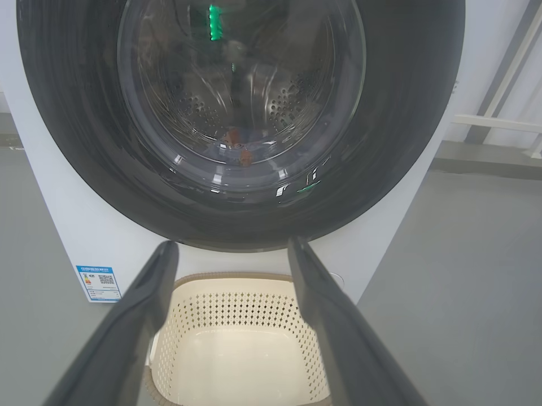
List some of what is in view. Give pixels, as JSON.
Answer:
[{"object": "clothes", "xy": [238, 143]}]

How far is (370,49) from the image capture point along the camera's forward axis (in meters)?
0.309

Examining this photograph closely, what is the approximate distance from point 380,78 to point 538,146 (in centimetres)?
175.8

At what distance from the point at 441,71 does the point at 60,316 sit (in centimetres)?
75.5

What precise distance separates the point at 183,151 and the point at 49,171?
19.6cm

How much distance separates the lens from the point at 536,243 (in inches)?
37.45

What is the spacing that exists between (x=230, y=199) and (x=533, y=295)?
85.3 centimetres

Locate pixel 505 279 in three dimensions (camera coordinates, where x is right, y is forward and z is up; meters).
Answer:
(0.634, 0.788, -0.209)

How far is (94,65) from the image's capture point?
0.953 feet

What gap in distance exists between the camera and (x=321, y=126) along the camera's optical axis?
1.304 feet

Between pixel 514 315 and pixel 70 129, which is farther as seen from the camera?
pixel 514 315

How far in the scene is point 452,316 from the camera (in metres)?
0.662

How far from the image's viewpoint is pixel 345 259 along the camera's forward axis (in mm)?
537

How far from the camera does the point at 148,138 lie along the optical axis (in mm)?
363

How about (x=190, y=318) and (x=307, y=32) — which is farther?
(x=190, y=318)

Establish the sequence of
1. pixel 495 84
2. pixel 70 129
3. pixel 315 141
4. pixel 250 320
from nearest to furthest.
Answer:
pixel 70 129, pixel 315 141, pixel 250 320, pixel 495 84

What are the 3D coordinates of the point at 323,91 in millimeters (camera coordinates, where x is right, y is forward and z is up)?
(69, 370, 149)

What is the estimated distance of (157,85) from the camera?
1.130 ft
